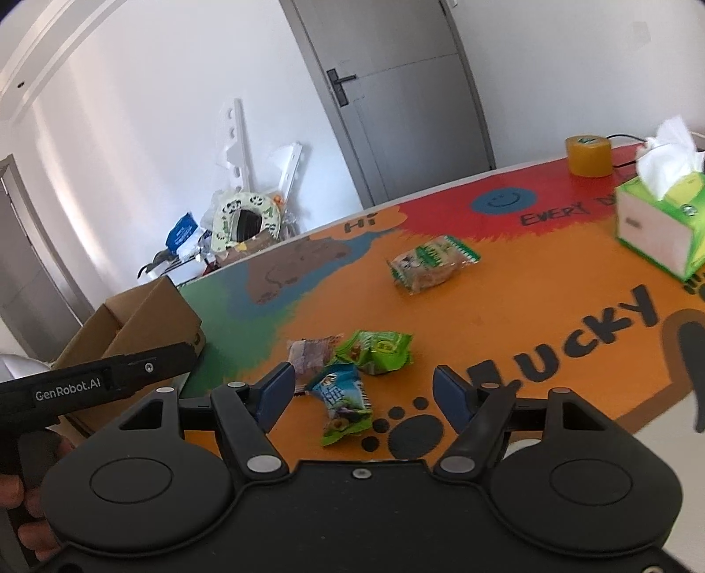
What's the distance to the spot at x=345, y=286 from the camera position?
approximately 14.9 in
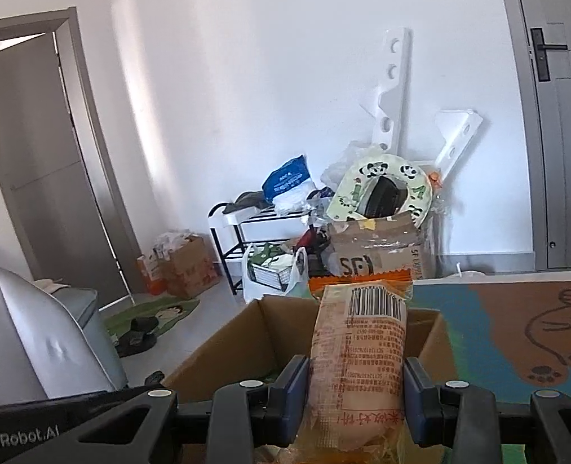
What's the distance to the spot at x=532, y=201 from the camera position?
approximately 65.4 in
